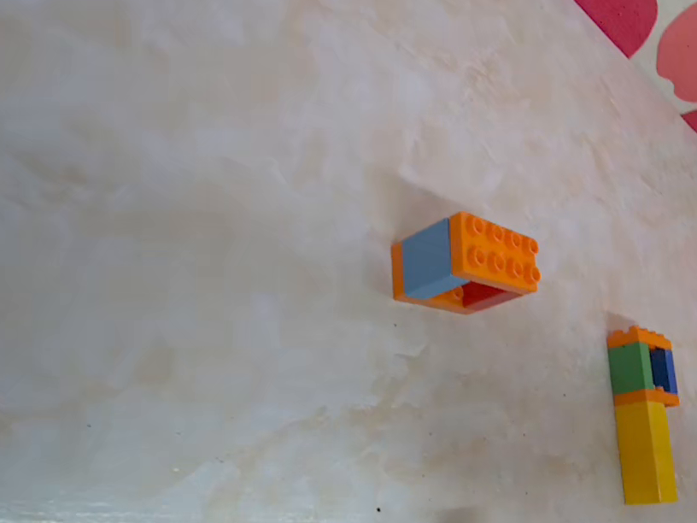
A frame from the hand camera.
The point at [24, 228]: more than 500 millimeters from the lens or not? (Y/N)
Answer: N
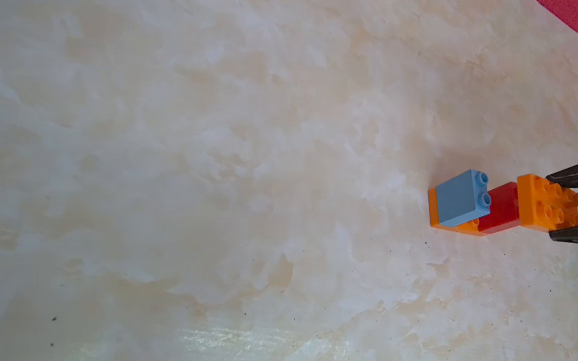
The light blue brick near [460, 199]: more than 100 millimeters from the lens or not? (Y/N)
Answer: Y
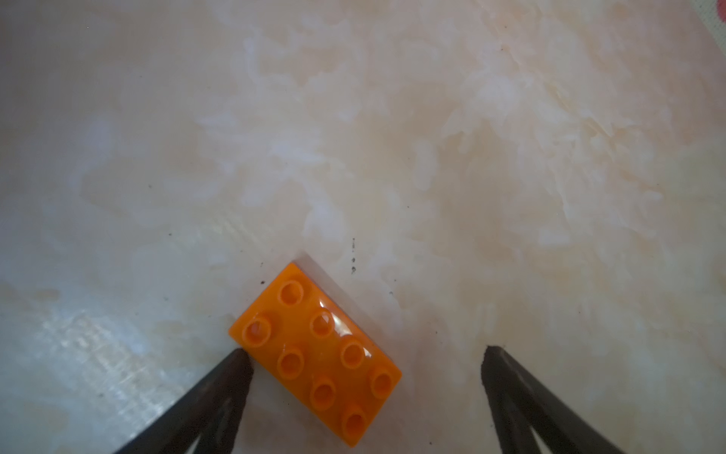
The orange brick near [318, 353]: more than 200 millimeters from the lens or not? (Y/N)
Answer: N
